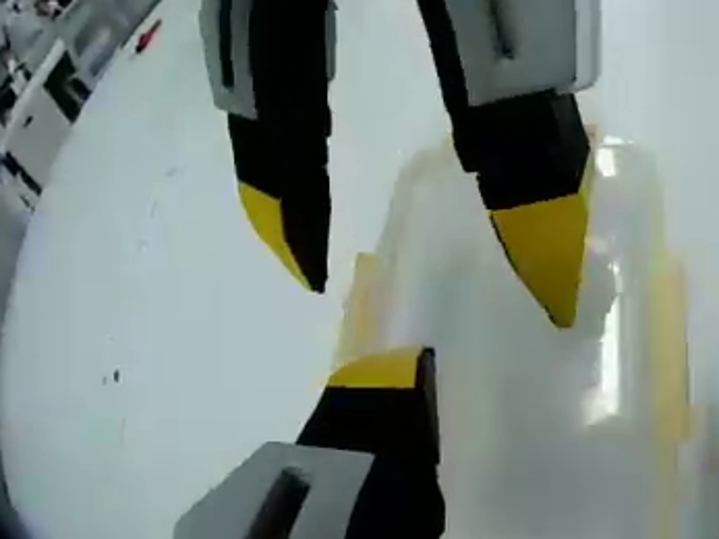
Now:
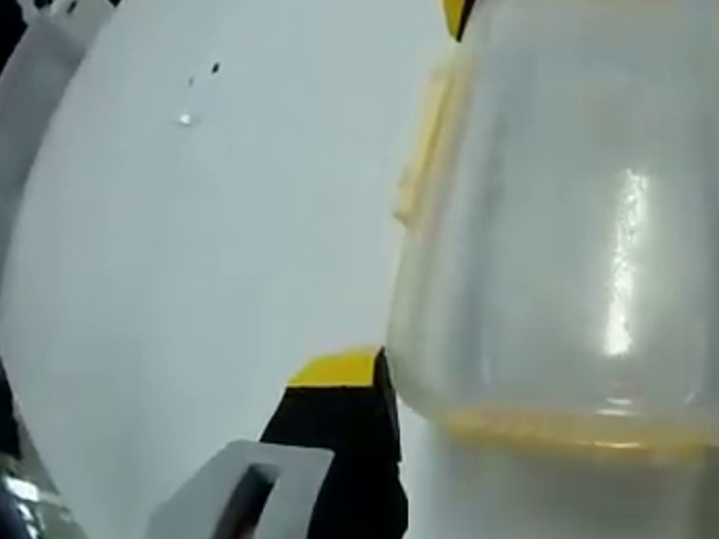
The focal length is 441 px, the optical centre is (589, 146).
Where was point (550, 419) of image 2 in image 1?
moved
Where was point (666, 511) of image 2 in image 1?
out of view
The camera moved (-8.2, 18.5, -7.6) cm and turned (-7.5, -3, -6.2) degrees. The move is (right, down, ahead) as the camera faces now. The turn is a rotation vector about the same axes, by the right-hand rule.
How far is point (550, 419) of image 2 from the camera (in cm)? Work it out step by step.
In image 1: it moved, so can't triangulate
Depth ~ 8.9 cm
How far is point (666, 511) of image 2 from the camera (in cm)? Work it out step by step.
In image 1: out of view, so can't triangulate
Depth ~ 12.8 cm
